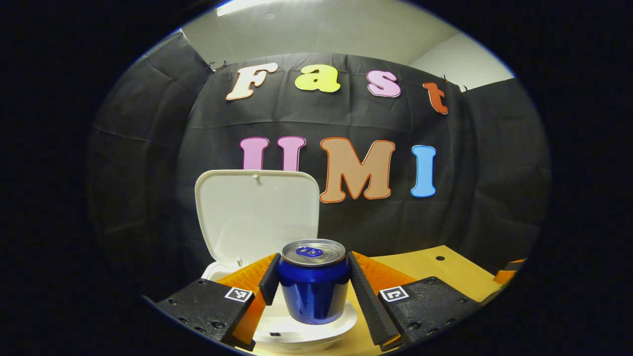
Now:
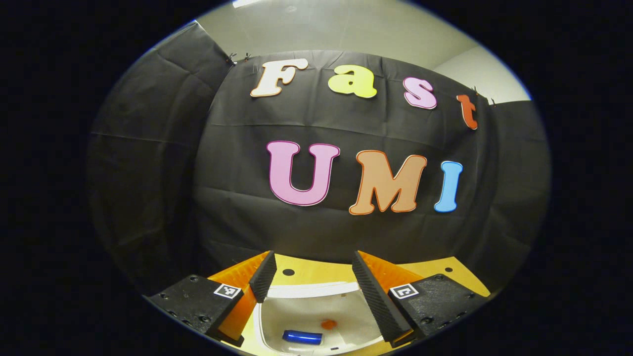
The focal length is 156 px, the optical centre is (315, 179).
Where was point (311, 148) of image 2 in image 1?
[279, 141]
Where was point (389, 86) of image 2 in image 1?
[354, 80]
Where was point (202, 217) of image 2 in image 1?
[184, 217]
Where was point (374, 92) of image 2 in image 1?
[337, 86]
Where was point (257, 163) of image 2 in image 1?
[232, 159]
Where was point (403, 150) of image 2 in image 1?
[369, 136]
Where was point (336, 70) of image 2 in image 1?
[303, 70]
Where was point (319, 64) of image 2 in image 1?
[288, 66]
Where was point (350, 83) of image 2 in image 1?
[315, 80]
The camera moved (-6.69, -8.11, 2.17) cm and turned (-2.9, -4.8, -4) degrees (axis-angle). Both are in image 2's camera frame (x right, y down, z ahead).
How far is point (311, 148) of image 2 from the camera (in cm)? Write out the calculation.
Match in image 1: (279, 141)
Lens distortion: too large to triangulate
Depth ≈ 59.0 cm
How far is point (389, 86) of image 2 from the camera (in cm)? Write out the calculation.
Match in image 1: (354, 80)
Lens distortion: too large to triangulate
Depth ≈ 53.8 cm
